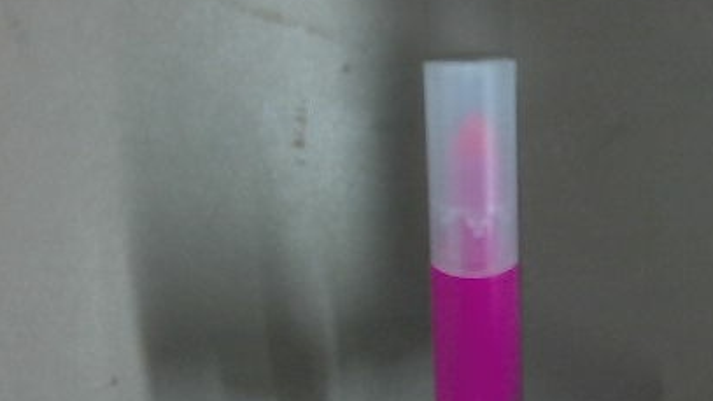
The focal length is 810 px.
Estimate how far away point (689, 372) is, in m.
0.156
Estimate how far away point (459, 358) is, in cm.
14.4
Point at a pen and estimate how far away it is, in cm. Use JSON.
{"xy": [468, 93], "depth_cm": 13.8}
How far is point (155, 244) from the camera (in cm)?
14.8
